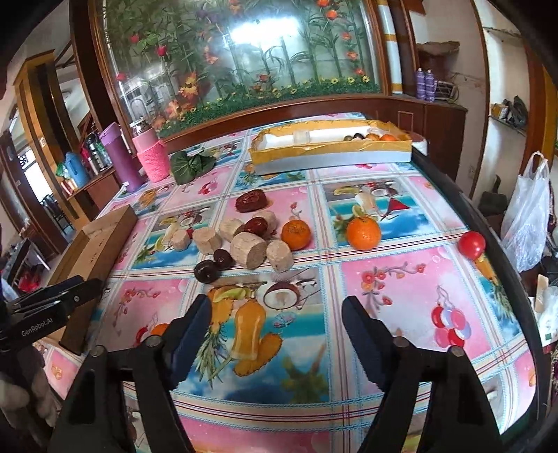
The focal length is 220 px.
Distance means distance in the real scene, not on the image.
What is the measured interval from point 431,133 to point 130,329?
161.0 centimetres

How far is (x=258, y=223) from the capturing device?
0.23 metres

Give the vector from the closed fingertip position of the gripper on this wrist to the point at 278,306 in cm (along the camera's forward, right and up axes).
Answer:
(5.5, 0.2, -2.2)

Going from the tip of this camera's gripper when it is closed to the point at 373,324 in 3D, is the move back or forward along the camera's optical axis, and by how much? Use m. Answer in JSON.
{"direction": "back", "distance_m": 0.049}

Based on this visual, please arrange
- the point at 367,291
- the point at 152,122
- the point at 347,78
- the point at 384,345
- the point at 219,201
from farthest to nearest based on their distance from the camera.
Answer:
the point at 152,122 > the point at 347,78 > the point at 219,201 > the point at 367,291 > the point at 384,345

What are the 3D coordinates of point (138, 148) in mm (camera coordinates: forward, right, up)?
(442, -361, 243)

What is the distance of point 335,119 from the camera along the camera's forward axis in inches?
19.33

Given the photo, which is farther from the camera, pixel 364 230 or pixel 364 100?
pixel 364 100

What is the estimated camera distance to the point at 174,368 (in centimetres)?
6.2

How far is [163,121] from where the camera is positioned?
118.3cm

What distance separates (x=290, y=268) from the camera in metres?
0.21

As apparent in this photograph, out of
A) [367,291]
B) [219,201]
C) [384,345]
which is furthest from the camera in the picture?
[219,201]

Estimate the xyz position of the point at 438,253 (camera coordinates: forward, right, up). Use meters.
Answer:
(0.178, 0.171, -0.013)

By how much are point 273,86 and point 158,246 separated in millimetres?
1266

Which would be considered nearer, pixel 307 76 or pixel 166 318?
pixel 166 318

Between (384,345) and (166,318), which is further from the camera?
(166,318)

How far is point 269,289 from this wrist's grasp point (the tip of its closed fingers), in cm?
7.2

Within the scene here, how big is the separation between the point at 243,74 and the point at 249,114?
0.957 feet

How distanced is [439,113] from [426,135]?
0.645 feet

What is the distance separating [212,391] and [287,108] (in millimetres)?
1333

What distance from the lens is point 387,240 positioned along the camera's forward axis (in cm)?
20.8

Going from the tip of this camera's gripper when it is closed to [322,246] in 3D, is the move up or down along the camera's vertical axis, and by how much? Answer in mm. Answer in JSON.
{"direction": "up", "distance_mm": 30}

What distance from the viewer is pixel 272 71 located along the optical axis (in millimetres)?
1029

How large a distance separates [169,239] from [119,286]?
0.353 feet

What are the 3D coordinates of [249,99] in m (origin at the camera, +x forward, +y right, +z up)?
(1.138, -0.166, 0.889)

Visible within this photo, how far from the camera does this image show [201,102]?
1147mm

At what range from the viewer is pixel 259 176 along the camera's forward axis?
0.37 m
